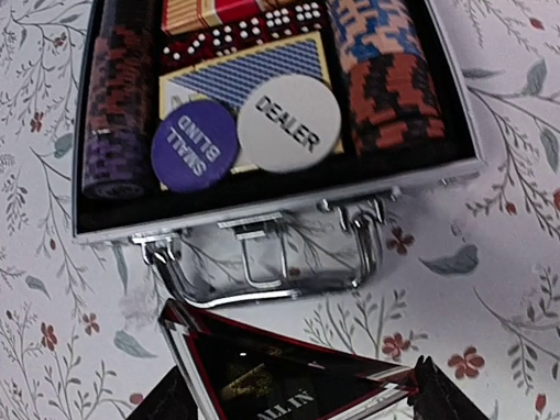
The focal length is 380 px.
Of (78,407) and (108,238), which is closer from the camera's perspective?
(108,238)

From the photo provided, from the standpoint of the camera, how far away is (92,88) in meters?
0.179

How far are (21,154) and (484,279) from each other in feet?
1.069

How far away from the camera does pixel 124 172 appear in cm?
17.0

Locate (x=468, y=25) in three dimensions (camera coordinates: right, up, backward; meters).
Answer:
(0.105, 0.103, -0.174)

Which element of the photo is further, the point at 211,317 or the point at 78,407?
the point at 78,407

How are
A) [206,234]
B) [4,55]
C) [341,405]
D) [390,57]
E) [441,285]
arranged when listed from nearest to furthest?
1. [341,405]
2. [390,57]
3. [441,285]
4. [206,234]
5. [4,55]

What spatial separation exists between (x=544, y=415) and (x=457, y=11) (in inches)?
8.77

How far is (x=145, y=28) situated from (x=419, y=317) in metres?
0.215

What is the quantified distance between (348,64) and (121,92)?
11.5 centimetres

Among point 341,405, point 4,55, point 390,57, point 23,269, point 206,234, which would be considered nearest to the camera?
point 341,405

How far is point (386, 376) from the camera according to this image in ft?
0.285

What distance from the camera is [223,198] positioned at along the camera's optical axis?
6.32 inches

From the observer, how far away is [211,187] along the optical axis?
16.4cm

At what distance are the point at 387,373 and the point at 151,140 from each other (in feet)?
0.505

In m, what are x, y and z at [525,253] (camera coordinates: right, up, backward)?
(0.115, -0.022, -0.151)

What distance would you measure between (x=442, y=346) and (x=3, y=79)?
0.409 metres

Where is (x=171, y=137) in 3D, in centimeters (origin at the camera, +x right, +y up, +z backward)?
(-5.3, 3.5, -17.5)

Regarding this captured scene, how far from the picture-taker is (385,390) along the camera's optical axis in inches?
3.40

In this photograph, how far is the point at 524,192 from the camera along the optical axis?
15.5 cm

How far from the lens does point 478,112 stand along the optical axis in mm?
166

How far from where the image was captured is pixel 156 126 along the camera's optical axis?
0.186 metres
